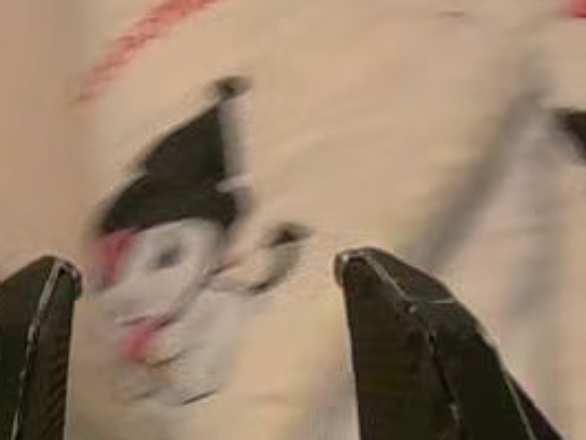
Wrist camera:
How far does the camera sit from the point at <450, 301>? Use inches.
roughly 3.9 inches
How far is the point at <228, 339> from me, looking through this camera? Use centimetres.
roughly 47.3 centimetres
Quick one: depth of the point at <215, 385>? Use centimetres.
roughly 46.6 centimetres
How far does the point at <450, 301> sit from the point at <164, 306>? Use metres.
roughly 0.402 metres
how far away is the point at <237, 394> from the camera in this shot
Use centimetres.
roughly 47.0 centimetres
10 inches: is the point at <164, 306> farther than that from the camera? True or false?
true
